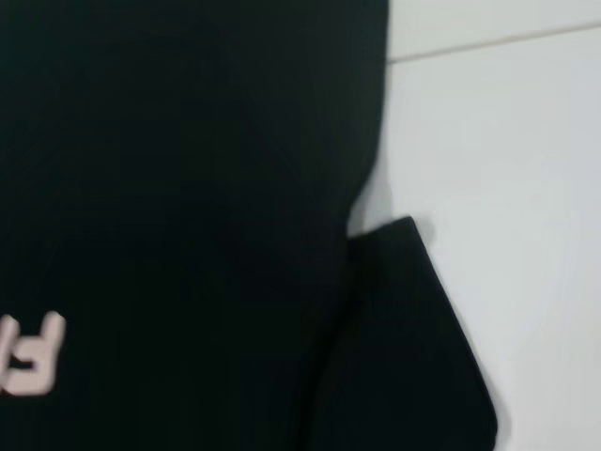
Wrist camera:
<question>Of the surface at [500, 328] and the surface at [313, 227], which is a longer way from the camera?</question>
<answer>surface at [313, 227]</answer>
